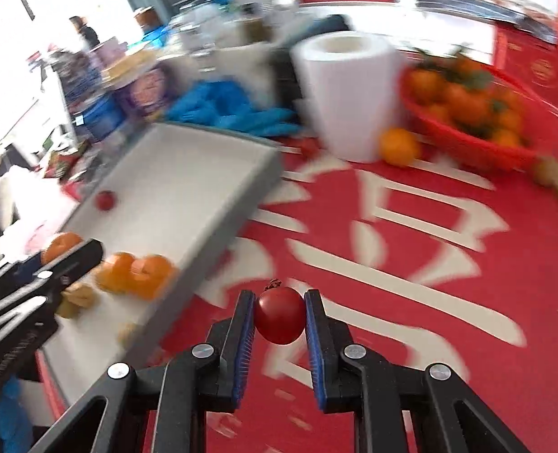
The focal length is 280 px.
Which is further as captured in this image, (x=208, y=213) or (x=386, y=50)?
(x=208, y=213)

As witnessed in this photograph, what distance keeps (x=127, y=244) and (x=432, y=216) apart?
0.913 ft

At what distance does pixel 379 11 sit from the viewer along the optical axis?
1.070 meters

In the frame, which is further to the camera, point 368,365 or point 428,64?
point 428,64

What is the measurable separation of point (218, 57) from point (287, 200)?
0.559 ft

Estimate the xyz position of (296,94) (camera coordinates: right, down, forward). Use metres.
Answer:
(0.017, -0.126, 0.244)

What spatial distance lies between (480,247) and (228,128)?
9.65 inches

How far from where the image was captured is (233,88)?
0.890ft

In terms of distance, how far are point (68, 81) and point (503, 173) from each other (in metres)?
0.614

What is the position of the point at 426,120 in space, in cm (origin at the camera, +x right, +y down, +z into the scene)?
(11.2, -8.1, 18.0)

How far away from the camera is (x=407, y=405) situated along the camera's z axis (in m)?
0.062

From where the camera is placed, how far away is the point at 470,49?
907mm

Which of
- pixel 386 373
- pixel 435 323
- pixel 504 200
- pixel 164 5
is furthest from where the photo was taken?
pixel 164 5

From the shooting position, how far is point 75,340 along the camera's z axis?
7.99 inches

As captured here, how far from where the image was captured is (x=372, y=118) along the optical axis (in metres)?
0.203

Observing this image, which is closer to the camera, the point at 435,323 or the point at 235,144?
the point at 435,323

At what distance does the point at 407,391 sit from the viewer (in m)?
0.063

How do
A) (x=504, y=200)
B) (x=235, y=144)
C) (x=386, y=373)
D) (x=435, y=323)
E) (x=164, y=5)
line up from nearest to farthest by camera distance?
(x=386, y=373) < (x=435, y=323) < (x=504, y=200) < (x=235, y=144) < (x=164, y=5)

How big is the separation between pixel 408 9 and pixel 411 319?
148.9cm

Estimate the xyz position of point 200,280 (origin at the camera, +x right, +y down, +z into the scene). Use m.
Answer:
(-0.057, 0.039, 0.195)

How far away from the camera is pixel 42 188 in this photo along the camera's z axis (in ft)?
1.456

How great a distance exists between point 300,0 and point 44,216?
1.719 meters

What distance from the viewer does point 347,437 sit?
0.406 feet
